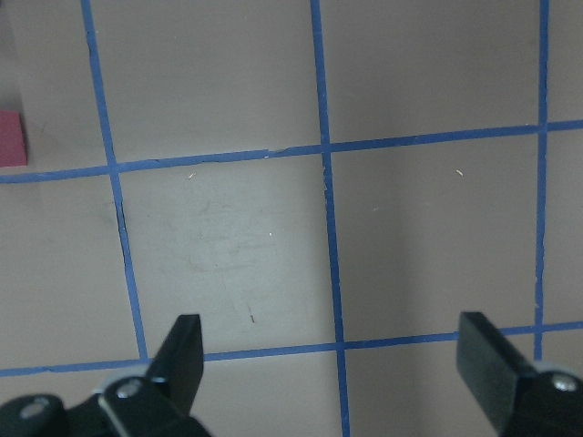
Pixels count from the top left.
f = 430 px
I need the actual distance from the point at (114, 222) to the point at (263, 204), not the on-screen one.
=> about 17.4 centimetres
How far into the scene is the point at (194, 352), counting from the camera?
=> about 13.4 centimetres
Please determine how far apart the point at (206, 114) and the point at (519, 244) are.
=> about 38.8 centimetres
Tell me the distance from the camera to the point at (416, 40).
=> about 45.3 centimetres
